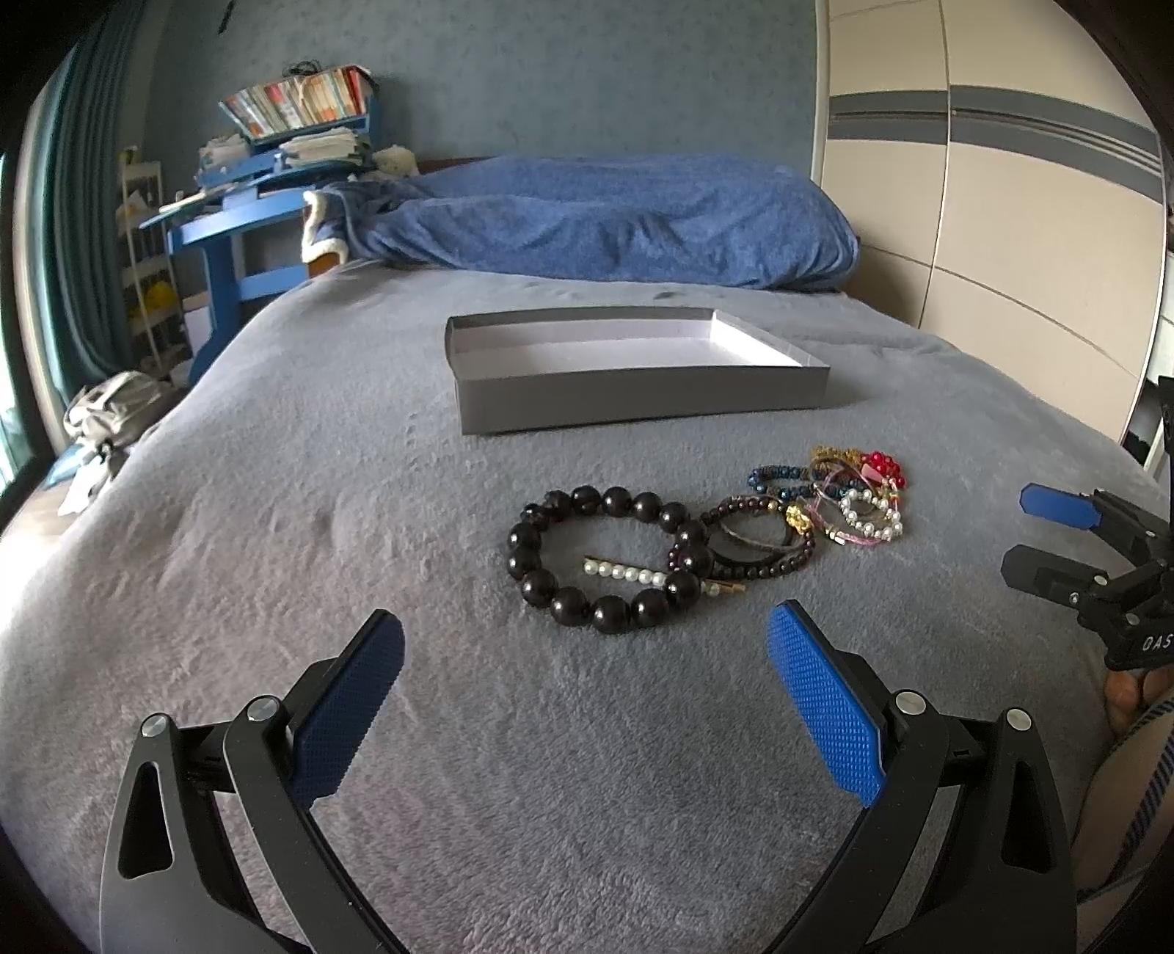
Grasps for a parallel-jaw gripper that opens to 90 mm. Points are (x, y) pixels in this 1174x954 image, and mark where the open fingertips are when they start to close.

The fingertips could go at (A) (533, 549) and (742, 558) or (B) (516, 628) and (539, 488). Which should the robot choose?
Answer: B

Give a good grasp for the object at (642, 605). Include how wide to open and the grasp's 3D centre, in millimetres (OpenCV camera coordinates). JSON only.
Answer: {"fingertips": [[492, 588], [722, 595]], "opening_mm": 90, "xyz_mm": [8, 42, 169]}

